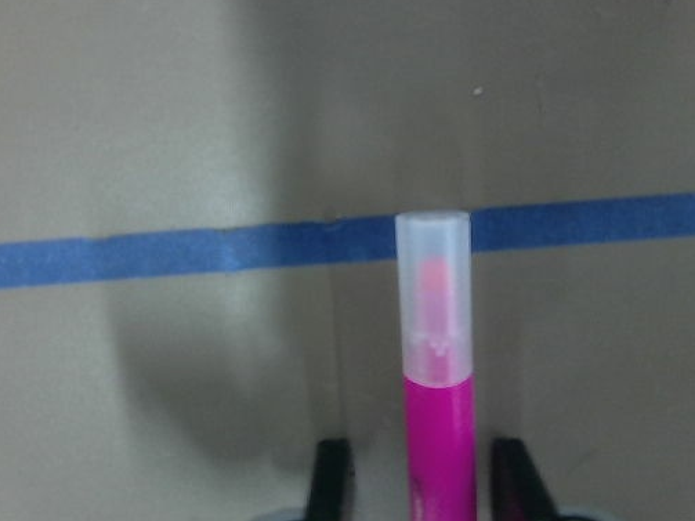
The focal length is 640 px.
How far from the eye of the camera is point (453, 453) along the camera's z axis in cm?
14.4

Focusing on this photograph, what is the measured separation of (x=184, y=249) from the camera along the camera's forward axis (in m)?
0.143

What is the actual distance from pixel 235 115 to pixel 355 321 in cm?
5.3

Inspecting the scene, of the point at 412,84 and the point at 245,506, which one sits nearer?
the point at 412,84

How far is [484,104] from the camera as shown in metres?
0.137

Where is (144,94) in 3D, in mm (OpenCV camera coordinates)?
(-43, -35, 136)

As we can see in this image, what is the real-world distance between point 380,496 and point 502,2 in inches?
4.61

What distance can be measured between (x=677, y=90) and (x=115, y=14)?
12.1cm

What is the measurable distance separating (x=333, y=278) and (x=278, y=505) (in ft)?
0.190

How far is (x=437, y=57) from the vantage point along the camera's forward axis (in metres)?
0.135

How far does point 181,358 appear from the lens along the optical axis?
0.488ft

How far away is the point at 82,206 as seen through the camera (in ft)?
0.463

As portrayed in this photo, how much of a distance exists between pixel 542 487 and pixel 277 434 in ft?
0.200

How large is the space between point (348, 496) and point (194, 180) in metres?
0.078

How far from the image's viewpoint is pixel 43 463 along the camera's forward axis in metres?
0.154

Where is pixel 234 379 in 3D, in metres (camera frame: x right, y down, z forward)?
(-0.026, 0.027, 0.150)

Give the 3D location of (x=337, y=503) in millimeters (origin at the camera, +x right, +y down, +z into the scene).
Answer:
(-2, 48, 128)

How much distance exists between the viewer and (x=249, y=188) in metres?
0.141

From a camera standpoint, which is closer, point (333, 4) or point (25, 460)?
point (333, 4)

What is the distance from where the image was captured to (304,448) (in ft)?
0.505
